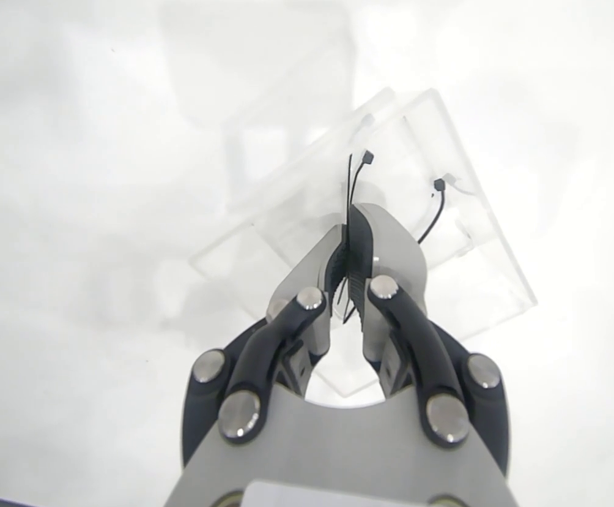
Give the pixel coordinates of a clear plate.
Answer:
(482, 263)

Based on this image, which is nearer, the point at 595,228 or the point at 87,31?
the point at 87,31

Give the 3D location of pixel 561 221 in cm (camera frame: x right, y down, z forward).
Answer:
(12.9, -1.6, 11.9)

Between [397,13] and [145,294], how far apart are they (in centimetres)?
17.3

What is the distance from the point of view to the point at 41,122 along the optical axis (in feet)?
0.383

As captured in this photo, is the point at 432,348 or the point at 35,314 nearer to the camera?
the point at 432,348

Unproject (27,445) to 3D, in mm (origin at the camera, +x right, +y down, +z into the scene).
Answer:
(-191, 131, 237)

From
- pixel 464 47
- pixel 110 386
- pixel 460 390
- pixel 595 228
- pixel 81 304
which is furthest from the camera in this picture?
pixel 110 386

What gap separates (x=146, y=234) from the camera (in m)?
0.141

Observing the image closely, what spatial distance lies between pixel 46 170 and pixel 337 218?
123mm

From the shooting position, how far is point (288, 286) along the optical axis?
0.095 meters

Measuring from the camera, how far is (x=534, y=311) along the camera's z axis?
15.0 cm

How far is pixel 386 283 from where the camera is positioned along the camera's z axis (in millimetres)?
83

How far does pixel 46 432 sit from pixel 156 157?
22.2 cm

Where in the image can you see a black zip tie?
(366, 157)

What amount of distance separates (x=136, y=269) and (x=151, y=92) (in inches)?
3.36

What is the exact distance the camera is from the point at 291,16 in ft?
0.294

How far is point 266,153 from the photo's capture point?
116 millimetres

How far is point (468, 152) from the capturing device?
0.107 meters
